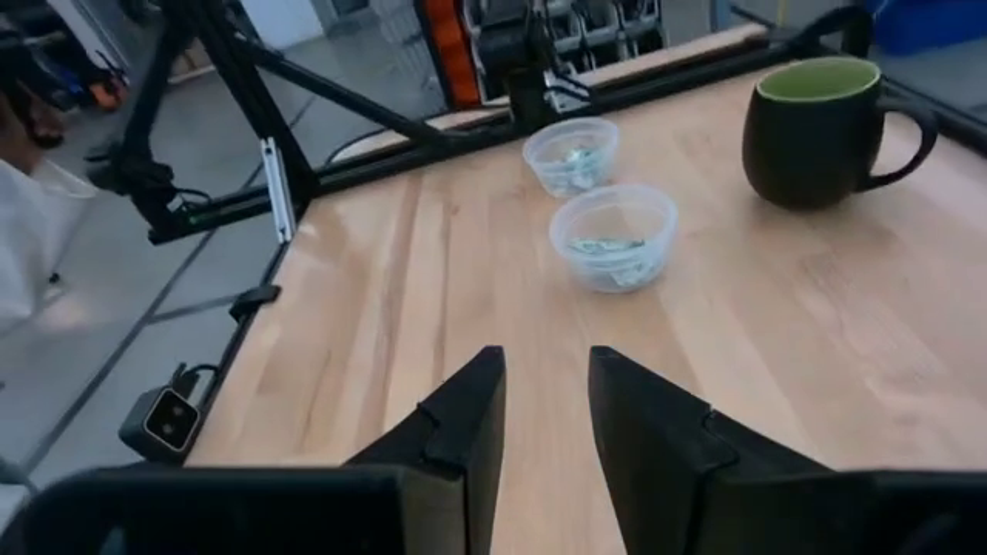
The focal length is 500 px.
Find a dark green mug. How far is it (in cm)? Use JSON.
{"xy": [813, 128], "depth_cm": 37.9}
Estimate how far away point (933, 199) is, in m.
0.404
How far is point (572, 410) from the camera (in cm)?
35.4
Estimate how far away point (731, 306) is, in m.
0.383
